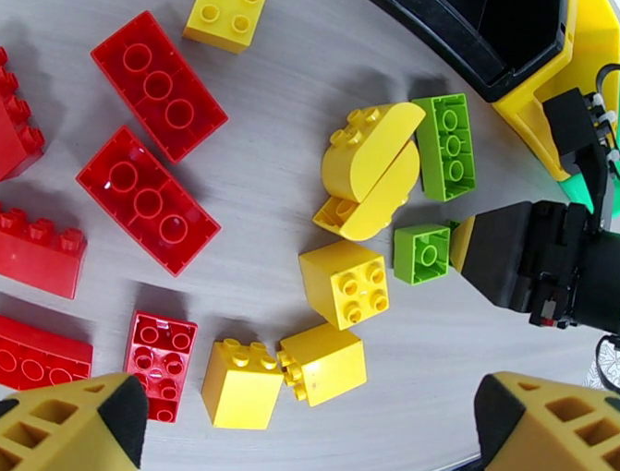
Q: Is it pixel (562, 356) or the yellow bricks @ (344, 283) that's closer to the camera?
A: yellow bricks @ (344, 283)
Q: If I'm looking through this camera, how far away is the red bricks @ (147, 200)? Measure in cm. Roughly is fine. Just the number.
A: 16
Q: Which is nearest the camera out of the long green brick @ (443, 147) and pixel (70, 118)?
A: pixel (70, 118)
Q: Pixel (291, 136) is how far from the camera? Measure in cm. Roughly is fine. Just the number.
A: 20
